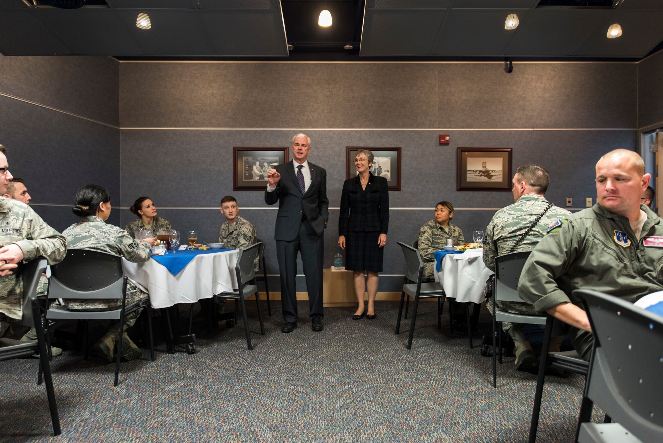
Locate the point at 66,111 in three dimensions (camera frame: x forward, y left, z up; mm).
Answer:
(4602, 2998, 1239)

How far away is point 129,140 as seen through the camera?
5.49 metres

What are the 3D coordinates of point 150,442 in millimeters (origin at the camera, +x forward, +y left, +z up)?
(1878, 839, -1021)

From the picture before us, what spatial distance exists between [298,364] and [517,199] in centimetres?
192

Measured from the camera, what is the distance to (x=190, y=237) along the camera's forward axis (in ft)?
12.1

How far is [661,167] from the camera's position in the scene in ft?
17.0

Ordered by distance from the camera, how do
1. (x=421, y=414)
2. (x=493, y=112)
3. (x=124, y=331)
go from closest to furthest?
1. (x=421, y=414)
2. (x=124, y=331)
3. (x=493, y=112)

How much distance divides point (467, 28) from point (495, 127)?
159cm

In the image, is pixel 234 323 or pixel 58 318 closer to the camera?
pixel 58 318

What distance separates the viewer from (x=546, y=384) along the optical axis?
253 cm

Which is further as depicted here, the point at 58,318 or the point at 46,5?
the point at 46,5

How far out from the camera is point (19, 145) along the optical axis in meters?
4.00

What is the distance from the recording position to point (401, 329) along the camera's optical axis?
390cm

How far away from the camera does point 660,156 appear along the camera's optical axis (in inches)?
205

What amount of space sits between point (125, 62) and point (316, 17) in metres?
2.65

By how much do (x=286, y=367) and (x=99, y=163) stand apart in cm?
384

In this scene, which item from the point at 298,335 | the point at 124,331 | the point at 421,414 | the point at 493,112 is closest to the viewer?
the point at 421,414

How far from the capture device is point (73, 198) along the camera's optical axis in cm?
470

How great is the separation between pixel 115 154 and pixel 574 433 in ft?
18.5

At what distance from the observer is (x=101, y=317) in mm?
2605

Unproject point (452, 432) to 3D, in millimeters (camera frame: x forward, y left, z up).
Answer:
(1956, -585, -1017)

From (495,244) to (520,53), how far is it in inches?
121
